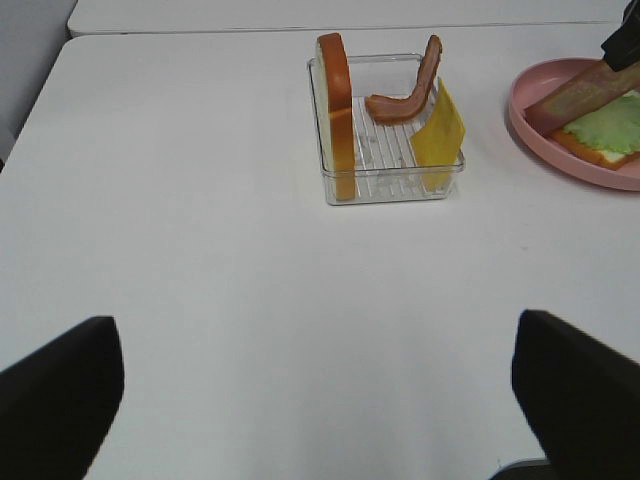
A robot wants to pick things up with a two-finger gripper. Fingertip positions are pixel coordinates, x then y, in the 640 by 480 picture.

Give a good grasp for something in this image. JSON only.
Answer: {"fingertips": [[305, 95], [368, 96]]}

